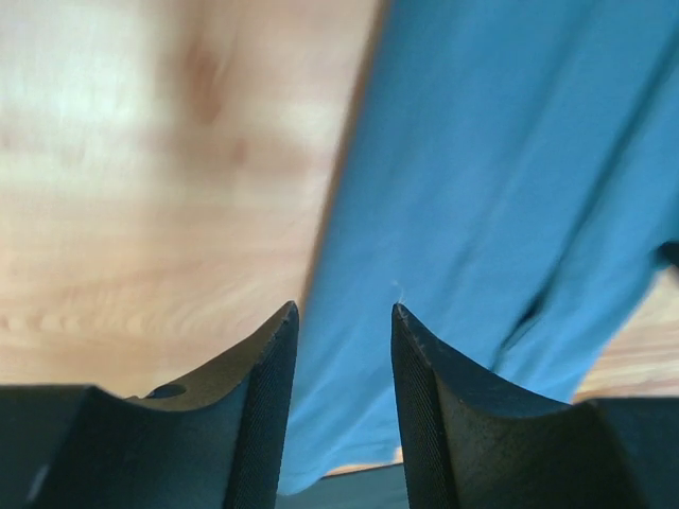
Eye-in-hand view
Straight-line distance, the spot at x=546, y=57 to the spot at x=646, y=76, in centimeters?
About 6.9 centimeters.

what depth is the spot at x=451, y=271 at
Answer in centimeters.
Depth: 24.0 centimeters.

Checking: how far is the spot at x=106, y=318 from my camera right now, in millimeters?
188 millimeters or so.

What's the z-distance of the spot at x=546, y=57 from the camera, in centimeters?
Somewhere near 17.8 centimeters.

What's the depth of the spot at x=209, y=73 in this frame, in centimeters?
14.5 centimeters or so.

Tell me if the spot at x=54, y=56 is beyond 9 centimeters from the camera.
Yep

